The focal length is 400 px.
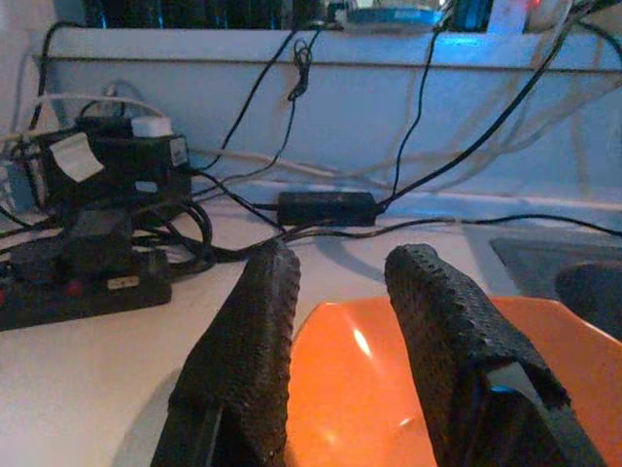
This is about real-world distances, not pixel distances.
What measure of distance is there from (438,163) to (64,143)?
46.3cm

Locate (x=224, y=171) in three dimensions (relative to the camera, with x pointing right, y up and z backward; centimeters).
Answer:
(-13.5, 9.1, -57.5)

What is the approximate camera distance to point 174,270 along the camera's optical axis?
1.264ft

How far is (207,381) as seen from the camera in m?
0.061

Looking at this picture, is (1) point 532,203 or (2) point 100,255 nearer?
(2) point 100,255

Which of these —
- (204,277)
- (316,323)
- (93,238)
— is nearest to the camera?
(316,323)

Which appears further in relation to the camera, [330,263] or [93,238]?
[330,263]

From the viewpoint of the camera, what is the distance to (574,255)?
46.2 centimetres

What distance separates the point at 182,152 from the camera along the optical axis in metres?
0.528

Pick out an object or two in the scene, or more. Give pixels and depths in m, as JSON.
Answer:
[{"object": "adapter box", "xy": [325, 206], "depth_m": 0.510}, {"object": "black power strip", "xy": [83, 278], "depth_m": 0.331}, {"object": "power gear", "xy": [72, 155], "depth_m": 0.447}]

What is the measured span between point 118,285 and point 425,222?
37.6 centimetres

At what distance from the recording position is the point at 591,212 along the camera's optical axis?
516 millimetres

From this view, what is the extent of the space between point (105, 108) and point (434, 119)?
0.452 metres

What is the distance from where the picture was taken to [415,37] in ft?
1.495

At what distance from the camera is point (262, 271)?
0.085m

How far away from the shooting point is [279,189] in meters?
0.567

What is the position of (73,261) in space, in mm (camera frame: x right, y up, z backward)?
(-193, -22, -306)

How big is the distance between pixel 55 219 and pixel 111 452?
0.378 meters
